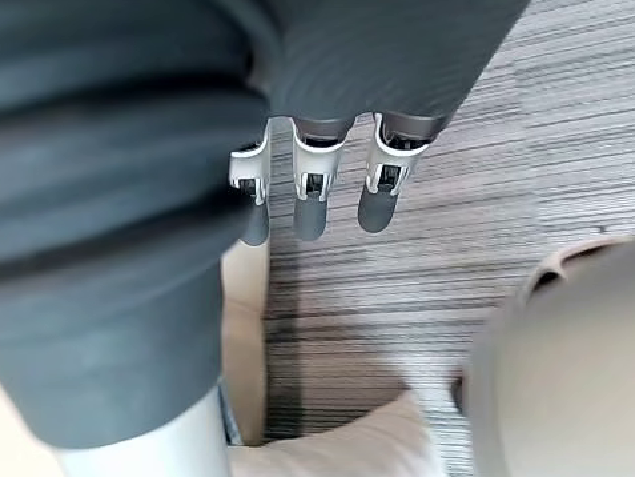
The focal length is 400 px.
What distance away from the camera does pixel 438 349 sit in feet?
1.766

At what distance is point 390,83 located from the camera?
3.45 inches

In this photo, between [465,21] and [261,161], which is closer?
[465,21]

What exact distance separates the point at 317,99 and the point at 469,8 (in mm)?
31

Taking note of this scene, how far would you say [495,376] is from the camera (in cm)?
12.7

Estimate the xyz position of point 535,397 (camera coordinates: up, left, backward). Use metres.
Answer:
(-0.043, -0.058, -0.111)

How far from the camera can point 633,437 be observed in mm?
92

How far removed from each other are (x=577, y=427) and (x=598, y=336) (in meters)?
0.023

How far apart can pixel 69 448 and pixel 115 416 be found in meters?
0.010

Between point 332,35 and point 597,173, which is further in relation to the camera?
point 597,173

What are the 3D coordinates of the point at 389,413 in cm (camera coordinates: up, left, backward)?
(-20.7, -8.5, -47.3)

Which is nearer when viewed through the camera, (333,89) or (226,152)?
(226,152)

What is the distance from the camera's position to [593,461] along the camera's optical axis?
9.9 centimetres

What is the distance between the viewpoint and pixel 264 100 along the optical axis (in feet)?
0.230

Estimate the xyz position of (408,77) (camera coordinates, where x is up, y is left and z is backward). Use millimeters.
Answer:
(33, -18, -88)

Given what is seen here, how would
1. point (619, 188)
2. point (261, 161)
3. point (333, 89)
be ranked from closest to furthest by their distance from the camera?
point (333, 89)
point (261, 161)
point (619, 188)

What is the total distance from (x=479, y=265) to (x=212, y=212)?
54.2 cm

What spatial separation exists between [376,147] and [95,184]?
4.30 inches

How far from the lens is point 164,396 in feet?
0.209

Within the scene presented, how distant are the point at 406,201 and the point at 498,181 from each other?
0.120 m

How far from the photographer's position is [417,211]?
1.945ft

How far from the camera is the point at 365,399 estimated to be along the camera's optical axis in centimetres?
54.7

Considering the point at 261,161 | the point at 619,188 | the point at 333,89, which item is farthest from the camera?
the point at 619,188
